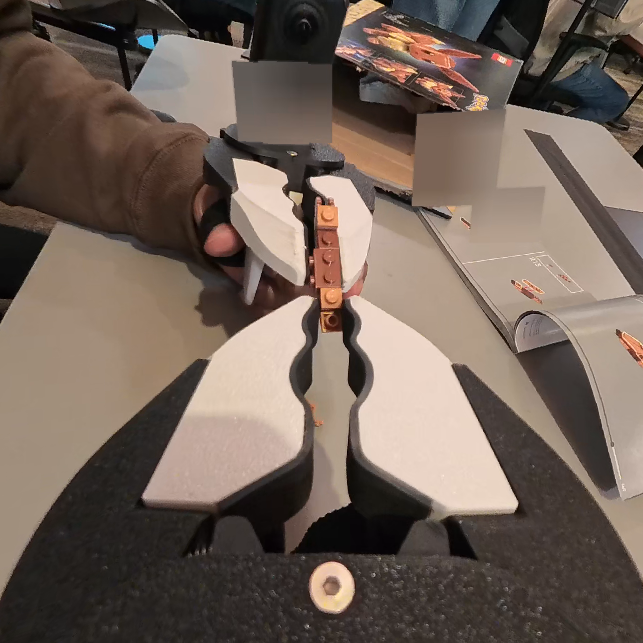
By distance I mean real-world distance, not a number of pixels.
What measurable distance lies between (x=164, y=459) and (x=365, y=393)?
4.3cm

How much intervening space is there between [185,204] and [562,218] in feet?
1.450

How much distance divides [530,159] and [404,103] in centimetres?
19.9

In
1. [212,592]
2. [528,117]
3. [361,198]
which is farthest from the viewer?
[528,117]

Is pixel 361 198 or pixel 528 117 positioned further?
pixel 528 117

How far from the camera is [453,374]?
0.302 ft

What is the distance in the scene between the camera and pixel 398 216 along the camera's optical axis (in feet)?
1.326

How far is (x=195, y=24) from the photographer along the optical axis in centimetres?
176.2

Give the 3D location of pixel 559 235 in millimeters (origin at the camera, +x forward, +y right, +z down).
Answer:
(439, 283, -102)

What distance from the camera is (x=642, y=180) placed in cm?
57.1

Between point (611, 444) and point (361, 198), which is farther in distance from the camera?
point (611, 444)

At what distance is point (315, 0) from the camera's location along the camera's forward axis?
0.621 feet

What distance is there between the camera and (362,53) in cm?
44.4

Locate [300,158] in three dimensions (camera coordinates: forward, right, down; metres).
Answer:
(0.213, -0.011, -0.092)

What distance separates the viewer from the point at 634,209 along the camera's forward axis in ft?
1.677

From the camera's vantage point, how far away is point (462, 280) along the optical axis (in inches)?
14.20

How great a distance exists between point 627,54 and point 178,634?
619.0cm

